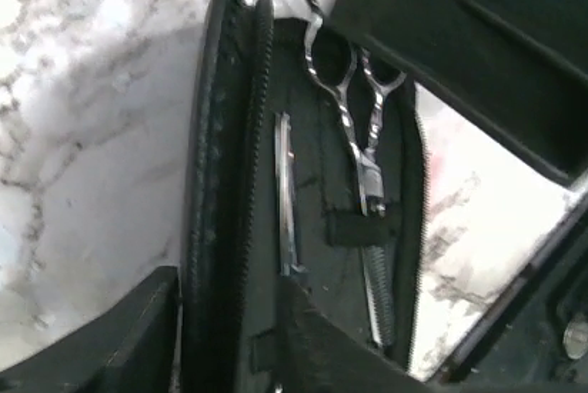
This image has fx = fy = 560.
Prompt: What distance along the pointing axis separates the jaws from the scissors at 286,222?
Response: 6.1 cm or so.

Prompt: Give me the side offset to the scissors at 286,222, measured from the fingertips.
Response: 2.2 cm to the right, roughly.

